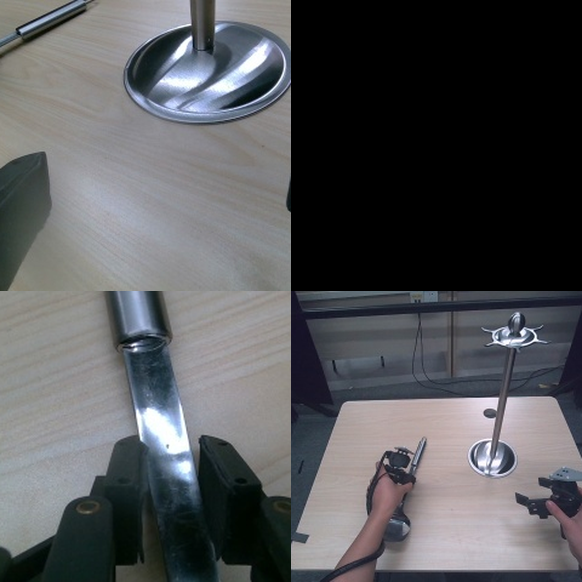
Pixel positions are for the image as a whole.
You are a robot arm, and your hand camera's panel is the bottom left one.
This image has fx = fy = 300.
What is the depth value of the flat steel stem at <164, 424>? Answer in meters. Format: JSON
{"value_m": 0.092}
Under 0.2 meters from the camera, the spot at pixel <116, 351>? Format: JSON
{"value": true}
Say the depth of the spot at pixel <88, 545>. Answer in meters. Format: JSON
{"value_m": 0.057}
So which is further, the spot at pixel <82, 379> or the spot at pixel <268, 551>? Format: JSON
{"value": "spot at pixel <82, 379>"}
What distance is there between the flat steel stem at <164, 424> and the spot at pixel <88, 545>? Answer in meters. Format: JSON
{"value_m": 0.046}
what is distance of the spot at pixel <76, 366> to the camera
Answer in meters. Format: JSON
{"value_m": 0.120}
